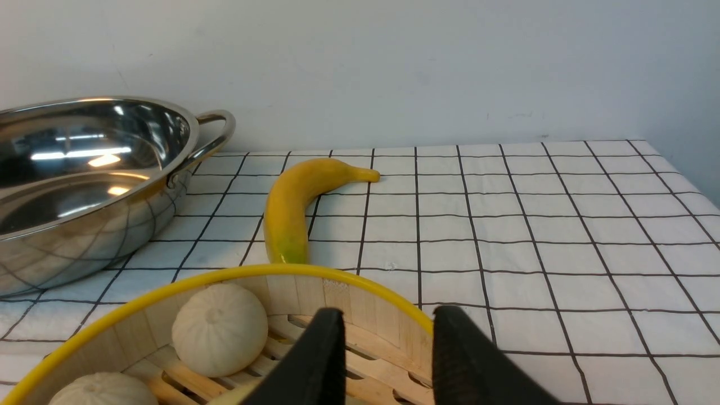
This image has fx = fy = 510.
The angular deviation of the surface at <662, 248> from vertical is 90°.
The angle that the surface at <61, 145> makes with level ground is 64°.
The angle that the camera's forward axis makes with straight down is 59°.
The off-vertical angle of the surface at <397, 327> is 1°.
